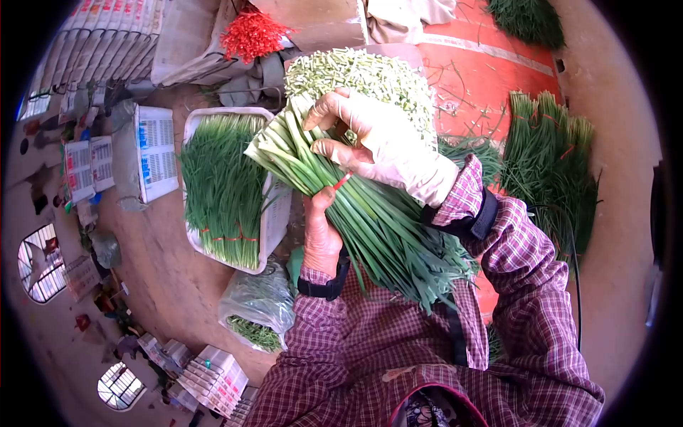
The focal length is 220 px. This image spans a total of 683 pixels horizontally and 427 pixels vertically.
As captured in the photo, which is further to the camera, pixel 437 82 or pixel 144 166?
pixel 144 166

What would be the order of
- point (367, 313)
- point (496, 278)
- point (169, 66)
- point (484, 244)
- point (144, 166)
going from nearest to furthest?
1. point (484, 244)
2. point (496, 278)
3. point (367, 313)
4. point (169, 66)
5. point (144, 166)

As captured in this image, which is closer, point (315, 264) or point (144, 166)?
point (315, 264)

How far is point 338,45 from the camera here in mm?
660

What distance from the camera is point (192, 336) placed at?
2004 millimetres

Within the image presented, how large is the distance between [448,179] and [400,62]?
540 mm

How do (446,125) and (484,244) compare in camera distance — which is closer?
(484,244)

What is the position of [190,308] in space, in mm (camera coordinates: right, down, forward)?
(-1579, 1010, 1823)

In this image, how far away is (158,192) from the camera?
1084 millimetres

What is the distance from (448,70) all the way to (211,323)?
2703 millimetres

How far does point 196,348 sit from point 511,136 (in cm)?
373.4

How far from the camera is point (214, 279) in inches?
59.94

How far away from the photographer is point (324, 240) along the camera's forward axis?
1.005 ft

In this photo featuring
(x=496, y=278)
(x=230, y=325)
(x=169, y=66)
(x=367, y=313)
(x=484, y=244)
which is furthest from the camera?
(x=230, y=325)

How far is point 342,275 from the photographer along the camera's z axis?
363mm

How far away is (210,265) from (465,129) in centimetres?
190.8

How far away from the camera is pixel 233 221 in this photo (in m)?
0.811

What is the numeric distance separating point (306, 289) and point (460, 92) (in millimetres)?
1068

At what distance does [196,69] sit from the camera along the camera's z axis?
2.134ft

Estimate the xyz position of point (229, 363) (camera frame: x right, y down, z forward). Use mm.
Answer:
(-1132, 1585, 1734)

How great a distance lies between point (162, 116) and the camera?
1.051 meters

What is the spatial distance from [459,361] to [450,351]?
0.033 meters

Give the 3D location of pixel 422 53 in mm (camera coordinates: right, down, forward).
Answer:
(411, -764, 752)
